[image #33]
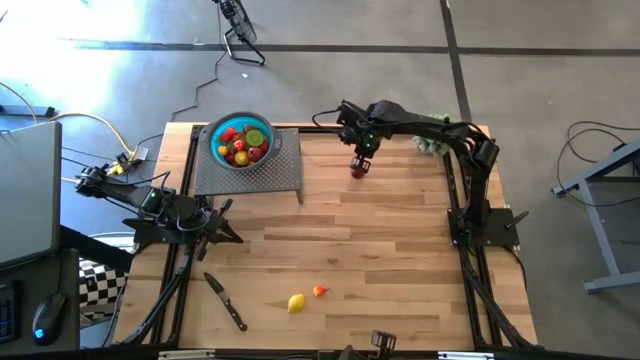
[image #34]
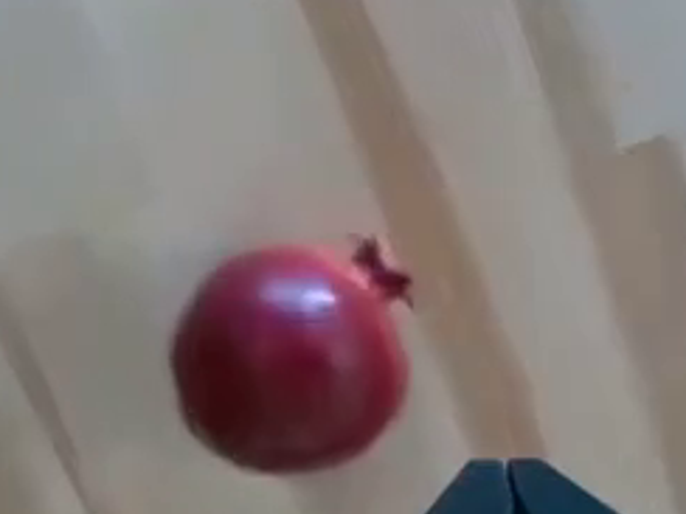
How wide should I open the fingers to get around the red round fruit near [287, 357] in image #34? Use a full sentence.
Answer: The real width of the red round fruit near [287, 357] in image #34 is roughly 2.0 inches.
